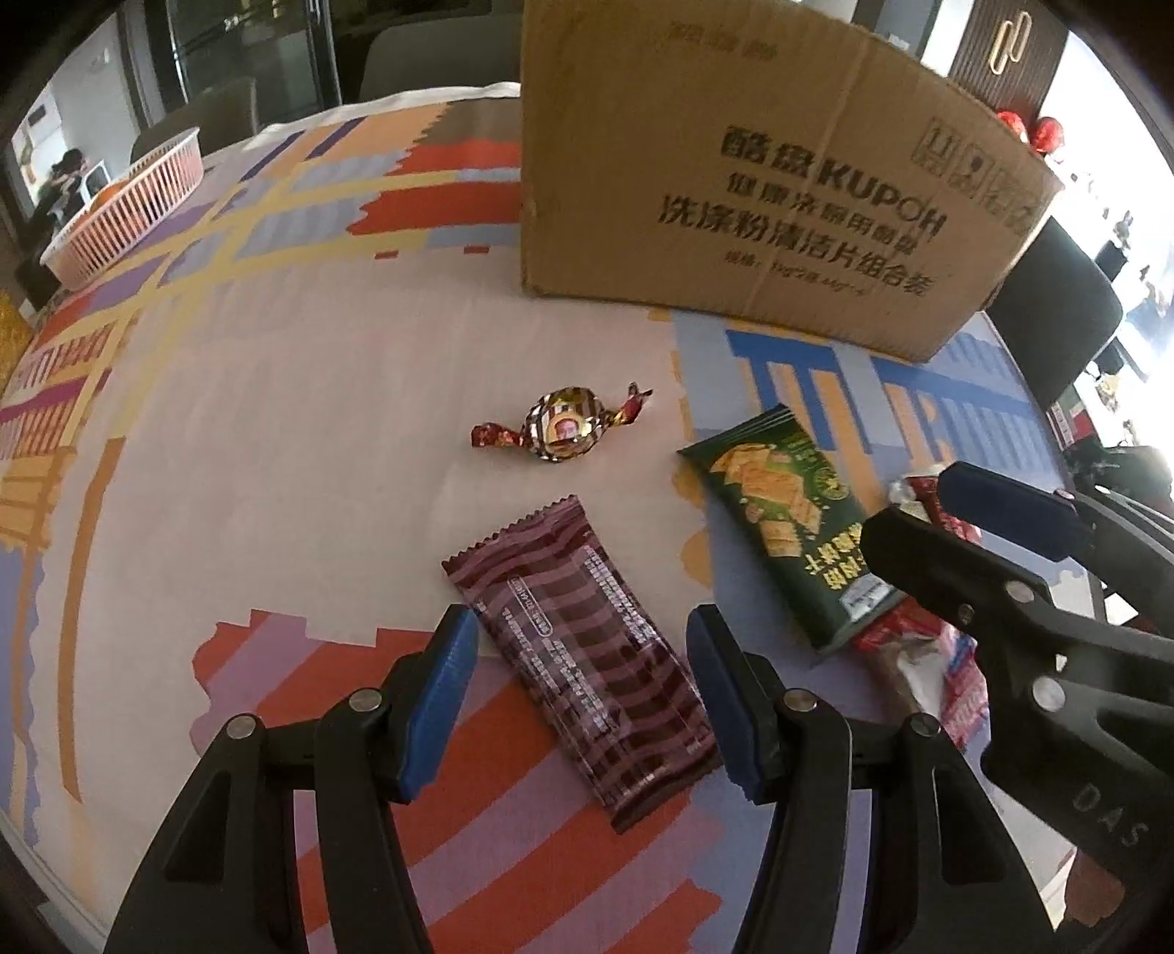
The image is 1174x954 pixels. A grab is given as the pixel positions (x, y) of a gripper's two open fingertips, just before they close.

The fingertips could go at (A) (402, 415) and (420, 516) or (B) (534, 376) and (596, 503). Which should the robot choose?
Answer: B

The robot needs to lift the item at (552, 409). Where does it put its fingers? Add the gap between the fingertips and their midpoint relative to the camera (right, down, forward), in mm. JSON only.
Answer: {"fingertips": [[550, 387], [577, 485]], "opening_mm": 41, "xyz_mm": [-6, -23, 153]}

